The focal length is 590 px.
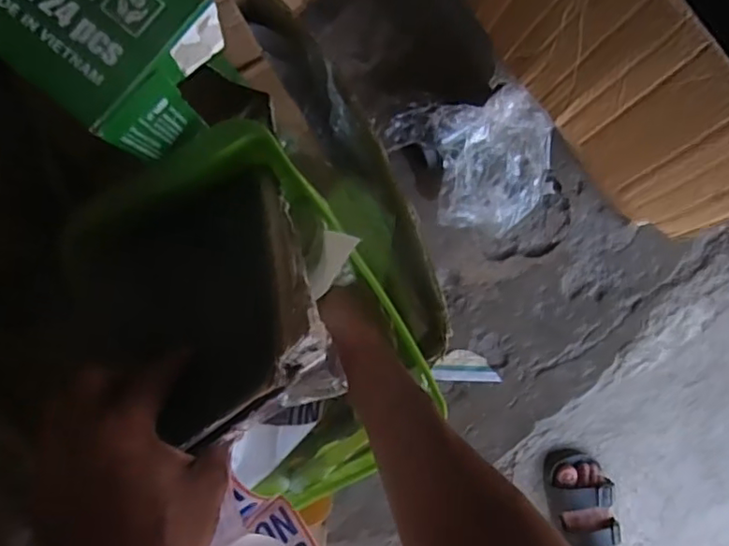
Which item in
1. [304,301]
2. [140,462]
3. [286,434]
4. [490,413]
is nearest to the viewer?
[140,462]

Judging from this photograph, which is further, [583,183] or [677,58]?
[583,183]

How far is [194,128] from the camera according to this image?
0.52 metres

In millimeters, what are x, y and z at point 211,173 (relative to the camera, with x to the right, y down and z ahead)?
(-127, -83, 516)

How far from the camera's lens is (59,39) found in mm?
378

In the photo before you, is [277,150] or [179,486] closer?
[179,486]

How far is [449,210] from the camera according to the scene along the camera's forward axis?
0.83 metres

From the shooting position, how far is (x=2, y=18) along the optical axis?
376 millimetres

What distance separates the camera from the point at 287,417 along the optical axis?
1.544 feet

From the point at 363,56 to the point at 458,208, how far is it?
283 millimetres

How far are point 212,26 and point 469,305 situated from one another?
59.0 centimetres

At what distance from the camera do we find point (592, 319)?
886mm

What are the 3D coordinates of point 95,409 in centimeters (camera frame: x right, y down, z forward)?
(-13.8, 7.2, 31.7)

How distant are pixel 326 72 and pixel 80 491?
46.6cm

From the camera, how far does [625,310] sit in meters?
0.89

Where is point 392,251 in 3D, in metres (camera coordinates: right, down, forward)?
(0.033, -0.023, 0.665)

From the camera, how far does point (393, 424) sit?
15.67 inches

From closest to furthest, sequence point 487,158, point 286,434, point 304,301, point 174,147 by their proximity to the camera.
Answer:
point 304,301
point 286,434
point 174,147
point 487,158

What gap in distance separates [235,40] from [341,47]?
0.30 metres

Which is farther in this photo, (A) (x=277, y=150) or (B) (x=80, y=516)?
(A) (x=277, y=150)

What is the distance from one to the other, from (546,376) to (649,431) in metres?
0.23

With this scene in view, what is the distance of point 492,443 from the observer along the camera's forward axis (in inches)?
34.22

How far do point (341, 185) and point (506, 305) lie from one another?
365 mm
